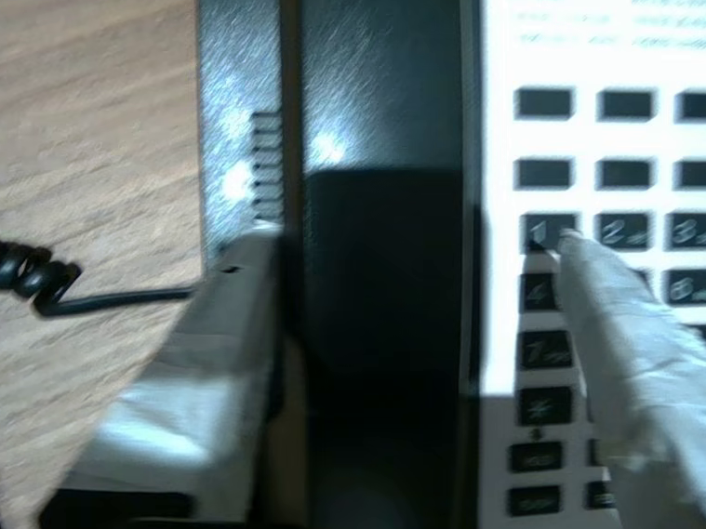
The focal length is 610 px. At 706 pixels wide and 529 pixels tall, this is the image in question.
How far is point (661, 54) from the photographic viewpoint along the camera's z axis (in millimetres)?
147

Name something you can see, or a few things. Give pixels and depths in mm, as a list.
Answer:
- keypad [625, 138]: 148 mm

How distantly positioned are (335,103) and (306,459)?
5.5 centimetres

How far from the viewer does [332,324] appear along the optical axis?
9.2 centimetres

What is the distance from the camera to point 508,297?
149 mm

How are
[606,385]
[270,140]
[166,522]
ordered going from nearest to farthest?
[166,522], [606,385], [270,140]

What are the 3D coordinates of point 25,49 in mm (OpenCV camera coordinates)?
(-100, -66, 187)

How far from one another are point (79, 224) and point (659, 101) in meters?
0.165

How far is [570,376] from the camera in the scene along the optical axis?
6.00 inches

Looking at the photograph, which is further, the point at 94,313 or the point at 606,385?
the point at 94,313

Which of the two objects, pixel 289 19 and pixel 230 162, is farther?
pixel 230 162

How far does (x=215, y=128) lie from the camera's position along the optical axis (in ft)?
0.373

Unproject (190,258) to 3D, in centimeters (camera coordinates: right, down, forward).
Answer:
(-5.0, -0.2, 18.7)

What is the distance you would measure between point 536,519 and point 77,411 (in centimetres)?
13.6

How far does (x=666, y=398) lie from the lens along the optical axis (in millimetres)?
65

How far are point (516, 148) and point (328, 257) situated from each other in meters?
0.074

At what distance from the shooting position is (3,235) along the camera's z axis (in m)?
0.182

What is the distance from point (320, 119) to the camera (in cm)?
9.1
